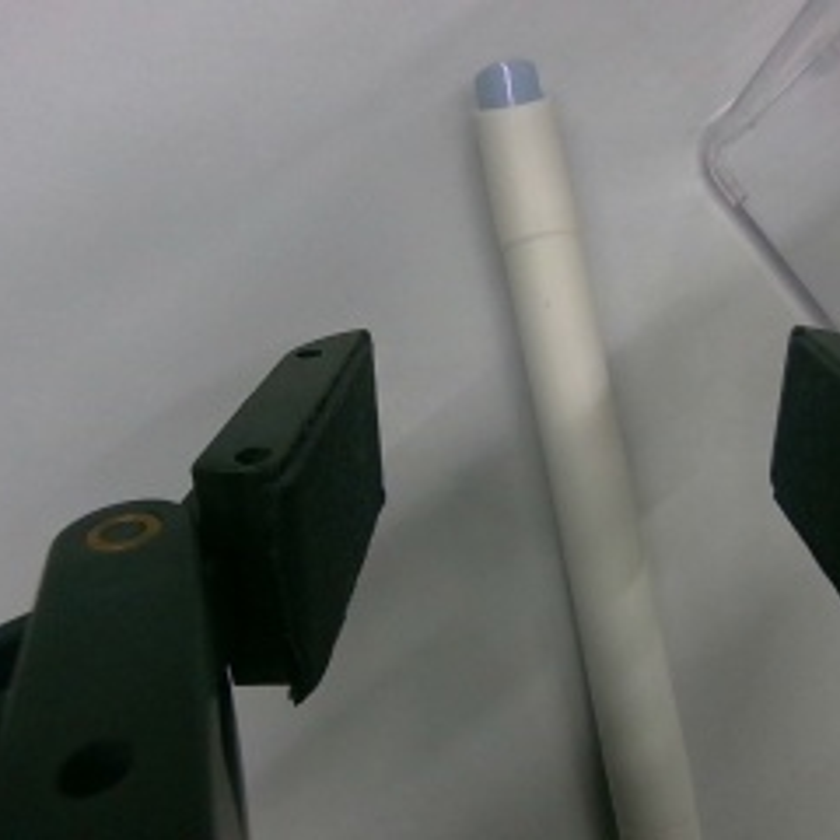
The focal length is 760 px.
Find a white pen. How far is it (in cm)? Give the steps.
Pixel: (582, 456)
Opposite edges: (547, 461), (622, 446)
Span in the image = √((622 - 547)² + (461 - 446)²) = 76 px
Real span ≈ 1.2 cm
Distance from the camera = focal length · real span / span in the image = 760 · 1.2 / 76 = 12.0 cm
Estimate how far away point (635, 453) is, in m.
0.13
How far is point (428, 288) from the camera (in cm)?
12.6
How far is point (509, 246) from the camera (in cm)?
11.8
